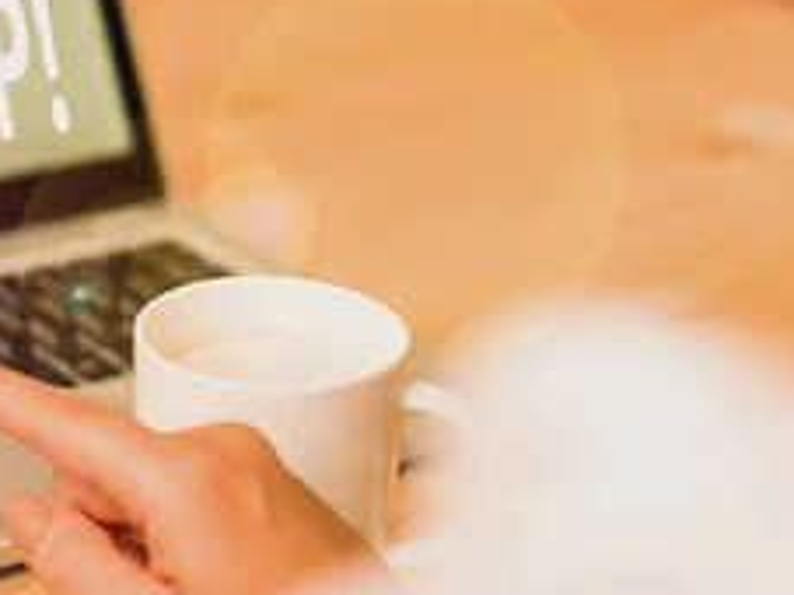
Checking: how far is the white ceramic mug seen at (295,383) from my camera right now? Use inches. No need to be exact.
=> 35 in.
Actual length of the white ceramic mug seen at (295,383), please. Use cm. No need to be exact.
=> 11 cm.
